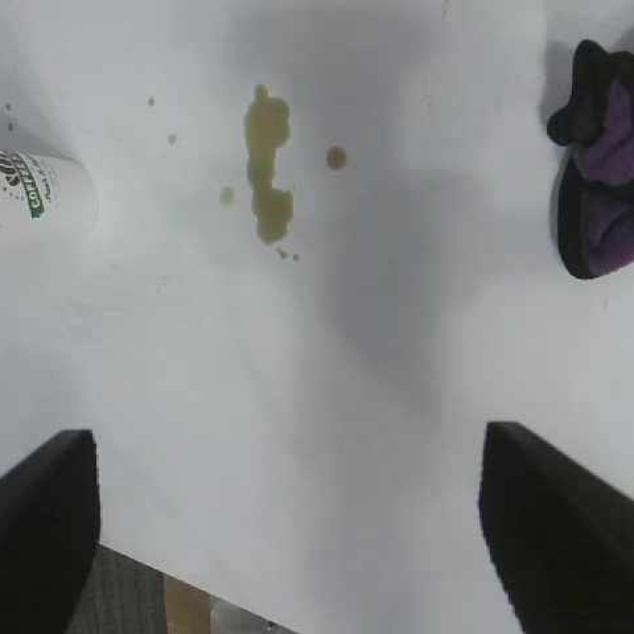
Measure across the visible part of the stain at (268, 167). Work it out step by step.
Physical size ≈ 8.4 cm
Endpoints: (266, 87), (271, 243)
Size in pixels = √((271 − 266)² + (243 − 87)²) = 156 px
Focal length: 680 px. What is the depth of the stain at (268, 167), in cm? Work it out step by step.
Distance = focal length × physical size / size in pixels = 680 × 8.4 / 156 = 36.6 cm
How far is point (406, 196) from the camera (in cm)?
32.8
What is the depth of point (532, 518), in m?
0.099
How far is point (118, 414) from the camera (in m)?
0.463
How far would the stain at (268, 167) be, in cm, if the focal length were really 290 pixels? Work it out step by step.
Distance = focal length × physical size / size in pixels = 290 × 8.4 / 156 = 15.6 cm
